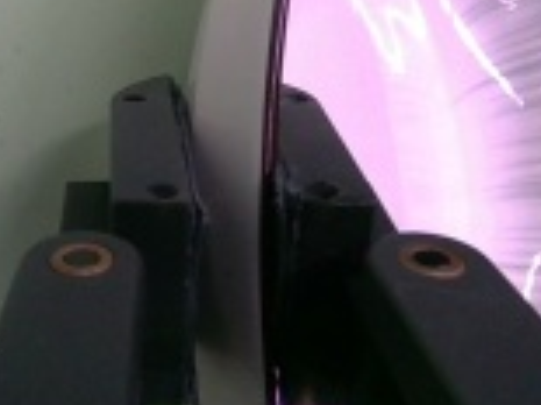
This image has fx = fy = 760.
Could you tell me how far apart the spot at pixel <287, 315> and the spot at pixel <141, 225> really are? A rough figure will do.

Approx. 2 centimeters.

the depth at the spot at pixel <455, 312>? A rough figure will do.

Approx. 7 centimeters.

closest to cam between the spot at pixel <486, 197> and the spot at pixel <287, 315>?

The spot at pixel <287, 315>.

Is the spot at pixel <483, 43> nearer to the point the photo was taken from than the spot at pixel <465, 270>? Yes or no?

No.

